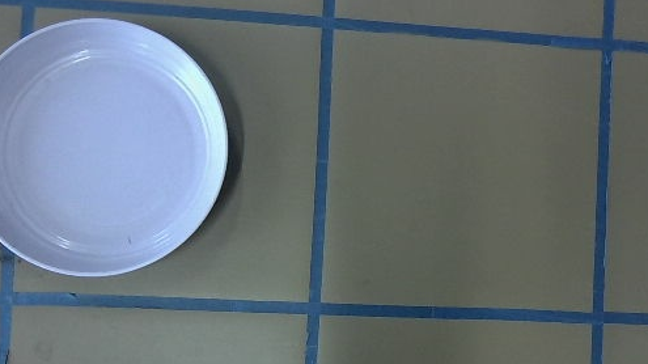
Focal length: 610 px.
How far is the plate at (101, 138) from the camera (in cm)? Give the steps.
Physical size ≈ 19.7 cm
Edges: (101, 18), (101, 275)
Size in pixels = 275 − 18 = 257 px
Distance = focal length × physical size / size in pixels = 610 × 19.7 / 257 = 46.8 cm
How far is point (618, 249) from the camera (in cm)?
51.7
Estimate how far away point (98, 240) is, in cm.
47.4
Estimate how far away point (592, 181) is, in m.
0.518
